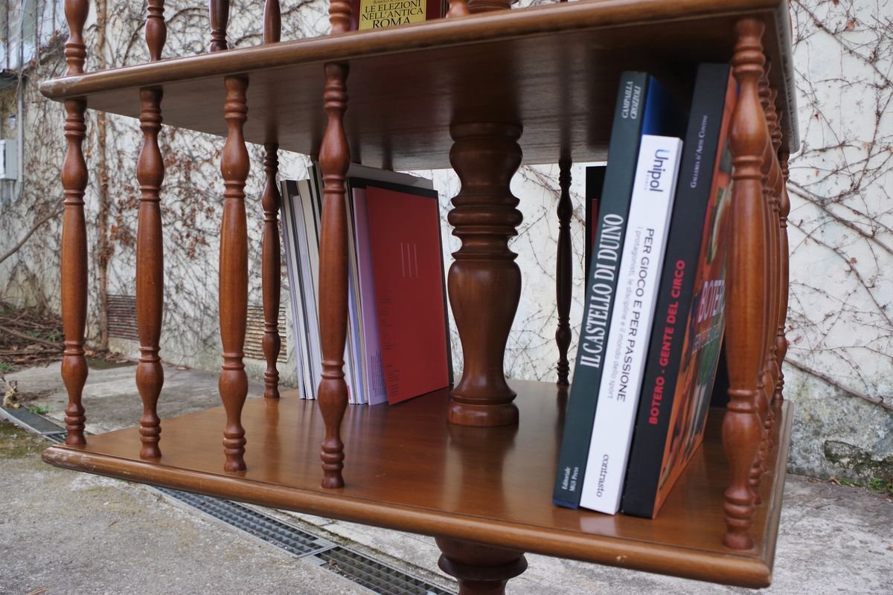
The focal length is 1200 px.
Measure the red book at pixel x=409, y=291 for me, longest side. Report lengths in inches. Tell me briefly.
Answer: Around 8 in, longest side.
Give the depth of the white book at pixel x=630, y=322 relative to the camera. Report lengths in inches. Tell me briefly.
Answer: That's 31 in.
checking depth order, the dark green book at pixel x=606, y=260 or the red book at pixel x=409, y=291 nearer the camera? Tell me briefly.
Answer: Pretty sure it's the dark green book.
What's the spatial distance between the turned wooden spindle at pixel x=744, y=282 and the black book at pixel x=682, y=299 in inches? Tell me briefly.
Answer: Just about 2 in.
